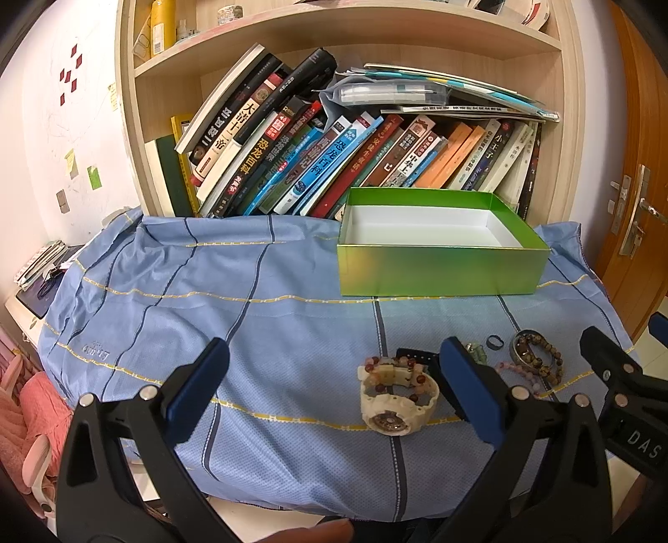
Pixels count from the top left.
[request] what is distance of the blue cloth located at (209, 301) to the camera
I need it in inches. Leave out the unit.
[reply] 12.6
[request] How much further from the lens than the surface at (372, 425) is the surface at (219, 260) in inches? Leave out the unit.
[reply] 9.3
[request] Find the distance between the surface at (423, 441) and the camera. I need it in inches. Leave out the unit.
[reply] 6.3
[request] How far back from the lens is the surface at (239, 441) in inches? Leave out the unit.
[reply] 6.5
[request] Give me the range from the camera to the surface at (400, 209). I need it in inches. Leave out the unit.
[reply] 17.4
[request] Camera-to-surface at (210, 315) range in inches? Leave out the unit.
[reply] 11.6
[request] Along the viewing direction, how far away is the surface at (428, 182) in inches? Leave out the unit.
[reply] 16.5
